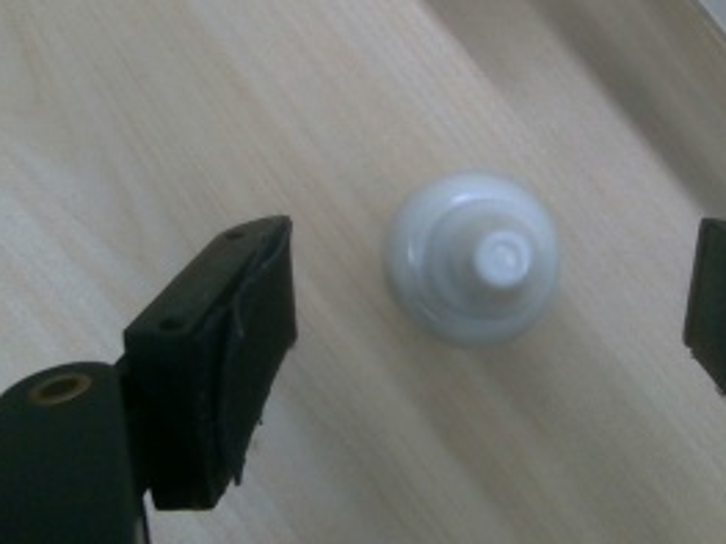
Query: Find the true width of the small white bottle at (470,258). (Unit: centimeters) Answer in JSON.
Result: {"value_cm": 4.2}
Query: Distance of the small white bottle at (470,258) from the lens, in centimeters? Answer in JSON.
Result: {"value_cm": 14.8}
